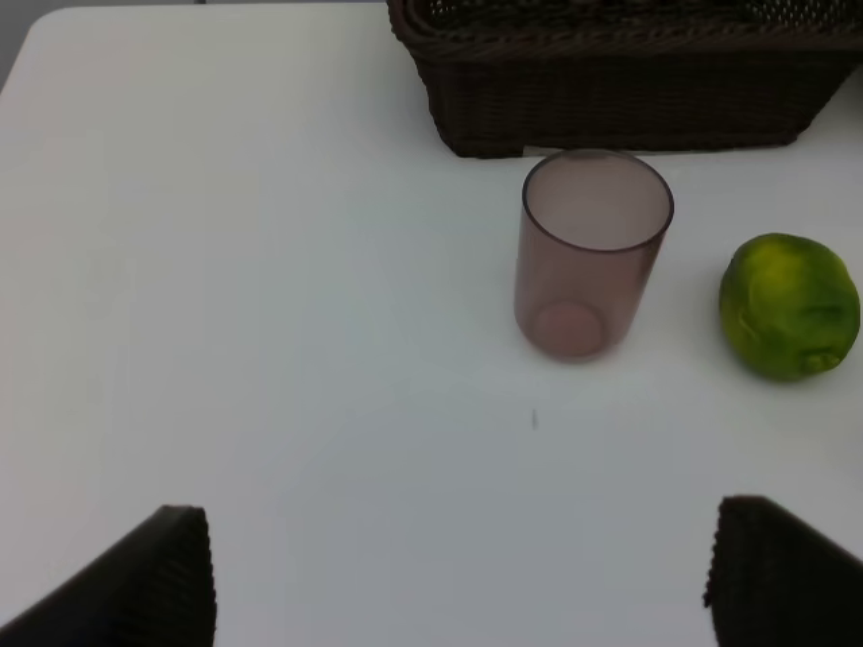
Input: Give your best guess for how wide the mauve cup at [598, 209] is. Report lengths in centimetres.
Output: 6.2 centimetres
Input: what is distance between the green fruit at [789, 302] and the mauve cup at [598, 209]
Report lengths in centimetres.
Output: 10.3 centimetres
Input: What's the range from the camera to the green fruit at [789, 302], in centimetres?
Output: 39.9 centimetres
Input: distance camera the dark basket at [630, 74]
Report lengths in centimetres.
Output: 46.8 centimetres
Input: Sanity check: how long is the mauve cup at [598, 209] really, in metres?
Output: 0.105 metres
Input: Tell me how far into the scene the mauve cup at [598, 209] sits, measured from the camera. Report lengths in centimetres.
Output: 39.4 centimetres
